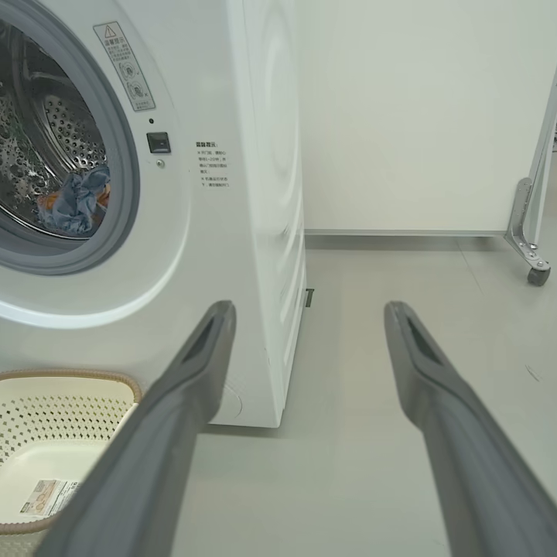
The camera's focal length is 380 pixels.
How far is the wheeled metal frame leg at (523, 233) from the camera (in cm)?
105.7
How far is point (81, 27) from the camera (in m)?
0.357
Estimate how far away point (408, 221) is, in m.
1.097
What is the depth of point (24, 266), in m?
0.515
